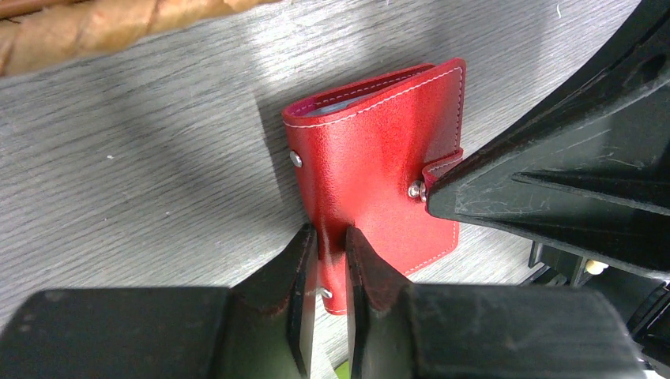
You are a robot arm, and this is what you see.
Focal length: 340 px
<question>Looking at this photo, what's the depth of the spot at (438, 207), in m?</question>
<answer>Looks like 0.140 m.</answer>
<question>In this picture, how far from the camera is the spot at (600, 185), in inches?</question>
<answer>It's 4.3 in away.</answer>
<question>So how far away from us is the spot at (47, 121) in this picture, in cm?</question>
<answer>That's 9.0 cm.</answer>
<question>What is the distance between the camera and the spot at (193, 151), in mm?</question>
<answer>About 113 mm from the camera.</answer>
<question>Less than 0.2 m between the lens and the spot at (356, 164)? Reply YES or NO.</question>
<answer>YES</answer>
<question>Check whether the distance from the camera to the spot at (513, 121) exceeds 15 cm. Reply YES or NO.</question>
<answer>YES</answer>
